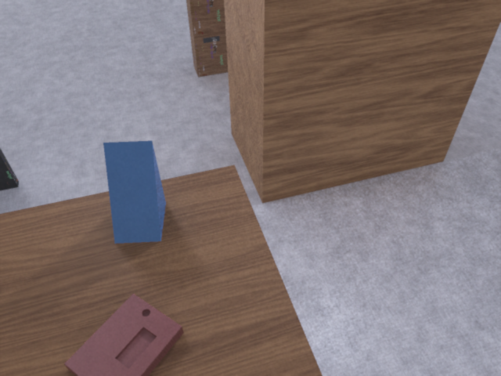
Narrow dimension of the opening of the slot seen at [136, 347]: 0.02 metres
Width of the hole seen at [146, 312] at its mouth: 0.01 metres
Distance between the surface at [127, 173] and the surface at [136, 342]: 0.20 metres
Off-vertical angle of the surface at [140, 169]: 32 degrees
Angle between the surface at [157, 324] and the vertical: 90 degrees
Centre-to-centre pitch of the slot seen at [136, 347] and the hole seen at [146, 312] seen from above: 0.04 metres
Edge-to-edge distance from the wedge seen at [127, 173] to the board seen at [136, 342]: 0.08 metres
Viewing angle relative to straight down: 45 degrees
